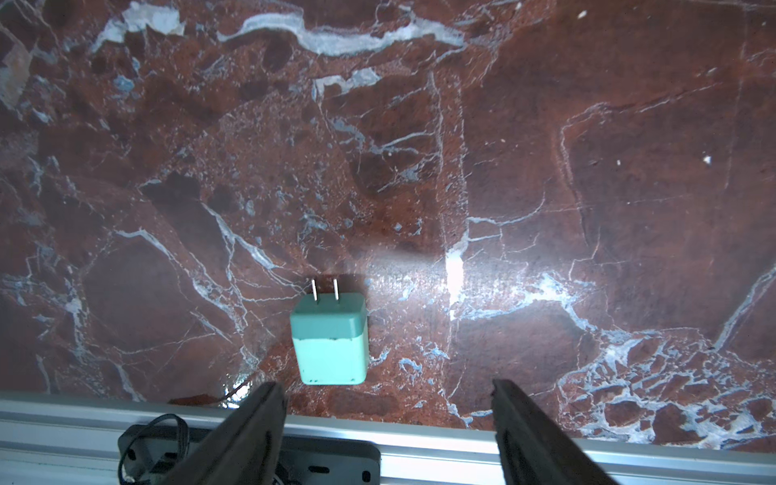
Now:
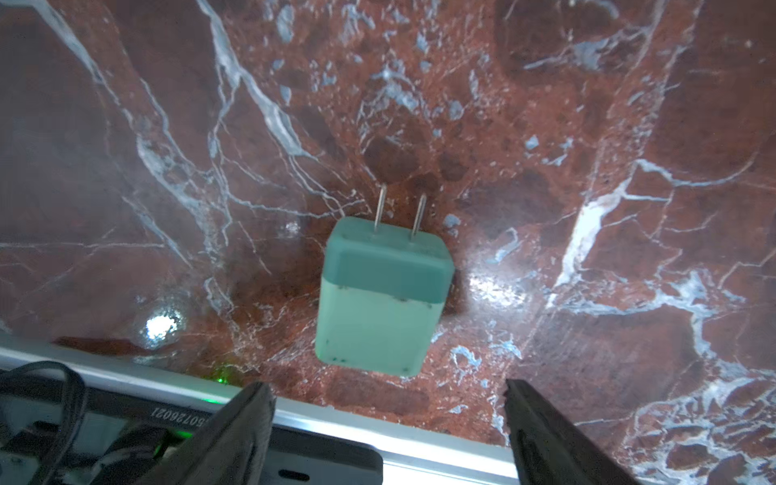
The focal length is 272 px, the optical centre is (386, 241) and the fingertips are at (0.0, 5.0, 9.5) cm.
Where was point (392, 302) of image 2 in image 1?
[330, 341]
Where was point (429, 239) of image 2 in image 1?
[350, 298]
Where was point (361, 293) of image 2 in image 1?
[312, 340]
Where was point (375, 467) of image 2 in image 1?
[374, 457]
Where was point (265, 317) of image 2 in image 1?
[278, 364]
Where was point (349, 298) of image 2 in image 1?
[307, 344]
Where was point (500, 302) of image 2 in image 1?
[418, 323]
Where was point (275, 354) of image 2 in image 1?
[289, 386]
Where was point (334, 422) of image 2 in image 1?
[338, 428]
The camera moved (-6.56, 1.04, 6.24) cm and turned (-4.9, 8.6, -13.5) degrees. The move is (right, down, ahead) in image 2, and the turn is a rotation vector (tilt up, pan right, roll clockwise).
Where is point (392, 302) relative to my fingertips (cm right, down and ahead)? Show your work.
Match in image 1: (330, 341)
Lens distortion: small
Without the rotation = (330, 341) rotated by (4.9, -8.6, 13.5) degrees = (268, 299)
Disparity in x = 268 − 392 = -124 px
Pixels from centre = 268 − 386 = -118 px
Depth = (focal length × move right − pixels from centre × move ahead) / disparity = (272 × (-6.56) − (-118) × 6.24) / (-124) = (-1784.32 − (-736.32)) / (-124) = -1048 / (-124) = 8.5 cm
Right of the camera = (x − centre x) × depth / focal length = (392 − 386) × 8.5 / 272 = 0.2 cm
Down from the camera = (y − centre y) × depth / focal length = (302 − 241) × 8.5 / 272 = 1.9 cm
From the fingertips = (right, down, depth) − fingertips = (0.2, 1.9, 8.5) − (0.0, 5.0, 9.5) = (0.2, -3.1, -1.0) cm
If I closed now, would that point be between the fingertips? no
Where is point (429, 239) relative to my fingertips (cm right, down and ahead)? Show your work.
Match in image 1: (350, 298)
Lens distortion: small
Without the rotation = (350, 298) rotated by (4.9, -8.6, 13.5) degrees = (298, 261)
Disparity in x = 298 − 429 = -131 px
Pixels from centre = 298 − 386 = -88 px
Depth = (focal length × move right − pixels from centre × move ahead) / disparity = (272 × (-6.56) − (-88) × 6.24) / (-131) = (-1784.32 − (-549.12)) / (-131) = -1235.2 / (-131) = 9.4 cm
Right of the camera = (x − centre x) × depth / focal length = (429 − 386) × 9.4 / 272 = 1.5 cm
Down from the camera = (y − centre y) × depth / focal length = (239 − 241) × 9.4 / 272 = -0.1 cm
From the fingertips = (right, down, depth) − fingertips = (1.5, -0.1, 9.4) − (0.0, 5.0, 9.5) = (1.5, -5.1, -0.1) cm
If I closed now, would that point be between the fingertips? no
